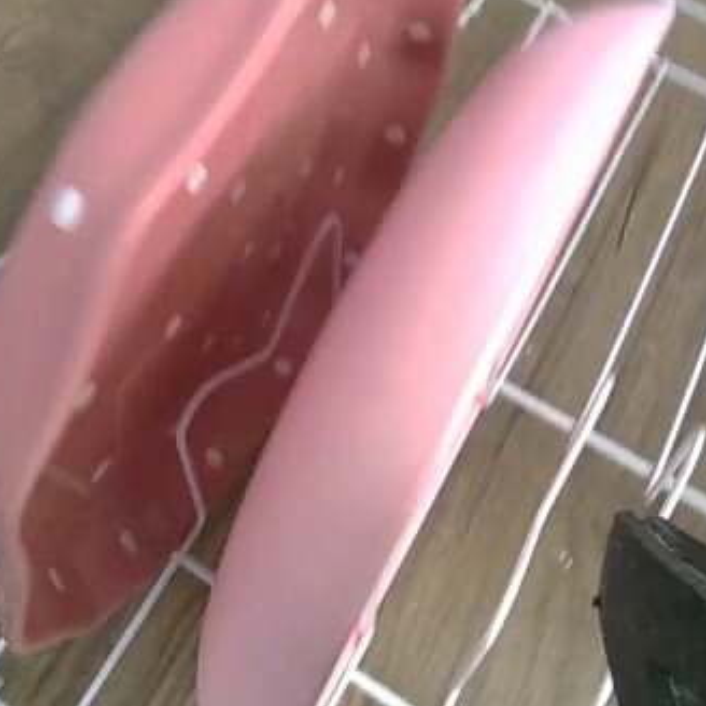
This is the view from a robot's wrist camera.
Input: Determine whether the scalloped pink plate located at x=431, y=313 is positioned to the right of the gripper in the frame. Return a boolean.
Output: true
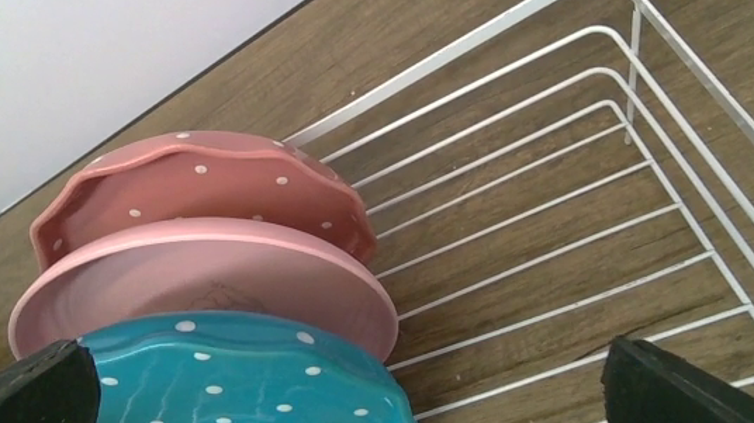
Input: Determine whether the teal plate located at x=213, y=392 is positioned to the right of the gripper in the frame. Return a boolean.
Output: false
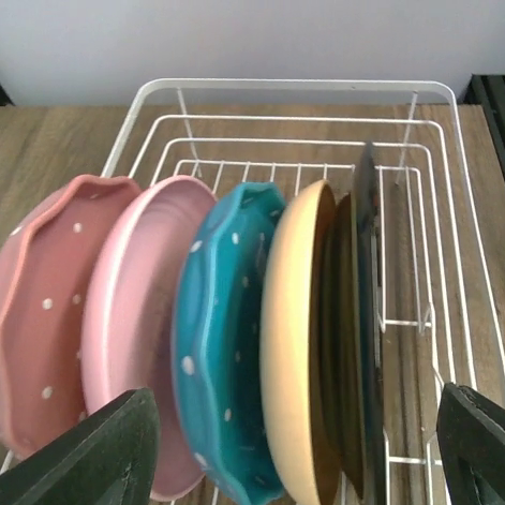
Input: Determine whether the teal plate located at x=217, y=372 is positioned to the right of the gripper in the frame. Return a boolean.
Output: false
